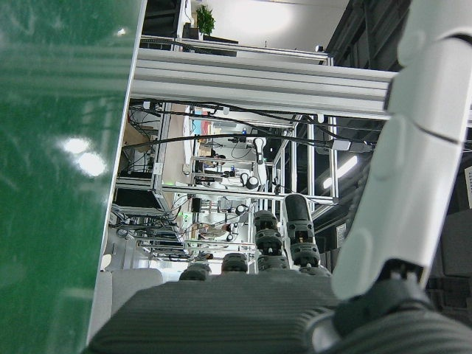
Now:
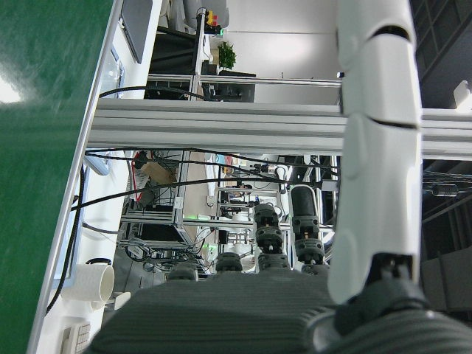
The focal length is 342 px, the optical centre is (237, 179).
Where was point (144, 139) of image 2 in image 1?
[165, 90]
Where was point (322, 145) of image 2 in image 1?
[337, 105]
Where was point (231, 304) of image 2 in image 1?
on the gripper
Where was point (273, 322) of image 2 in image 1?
on the gripper
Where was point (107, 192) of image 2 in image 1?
hidden
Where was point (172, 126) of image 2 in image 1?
[193, 79]
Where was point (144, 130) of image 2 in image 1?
[165, 81]
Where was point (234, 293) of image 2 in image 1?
on the gripper
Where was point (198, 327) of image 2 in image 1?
on the gripper
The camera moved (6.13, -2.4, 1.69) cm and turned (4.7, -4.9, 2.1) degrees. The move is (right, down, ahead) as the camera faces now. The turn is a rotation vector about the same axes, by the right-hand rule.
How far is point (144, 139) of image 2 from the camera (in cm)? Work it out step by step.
Match in image 1: (165, 90)
Lens distortion: small
Without the rotation = (165, 90) rotated by (-4.7, 4.9, -2.1) degrees = (193, 123)
Disparity in x = 193 - 144 = 49 px
Pixels from centre = 193 - 237 = -44 px
Depth = (focal length * move right - pixels from centre * move ahead) / disparity = (342 * 6.13 - (-44) * 1.69) / 49 = (2096.46 - (-74.36)) / 49 = 2170.82 / 49 = 44.3 cm
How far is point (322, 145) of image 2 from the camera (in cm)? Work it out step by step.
Match in image 1: (337, 105)
Lens distortion: small
Without the rotation = (337, 105) rotated by (-4.7, 4.9, -2.1) degrees = (366, 128)
Disparity in x = 366 - 322 = 44 px
Pixels from centre = 366 - 237 = 129 px
Depth = (focal length * move right - pixels from centre * move ahead) / disparity = (342 * 6.13 - 129 * 1.69) / 44 = (2096.46 - 218.01) / 44 = 1878.45 / 44 = 42.7 cm
